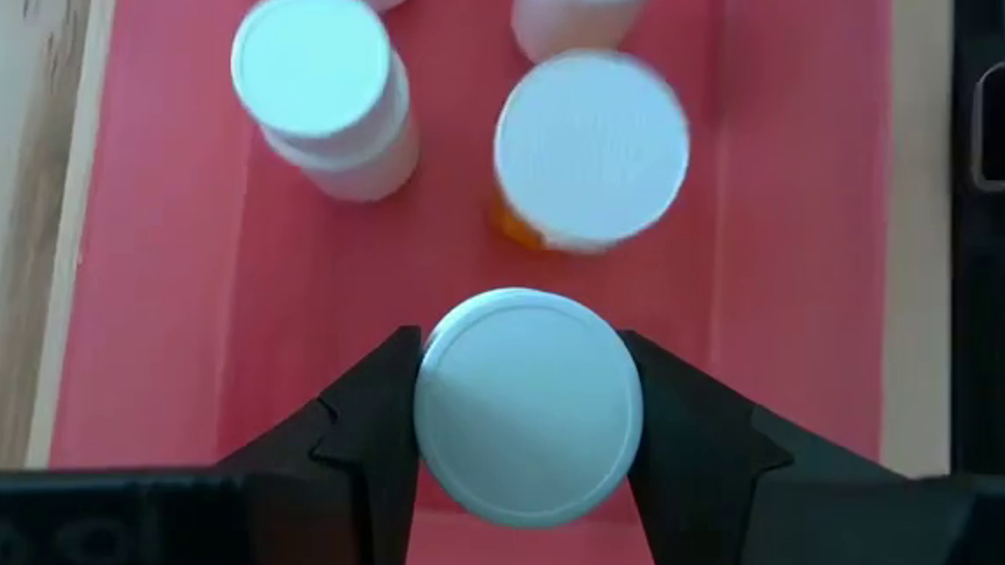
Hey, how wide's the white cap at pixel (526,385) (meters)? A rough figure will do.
0.03 m wide.
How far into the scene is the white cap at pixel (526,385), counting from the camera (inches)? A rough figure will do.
3 in or so.
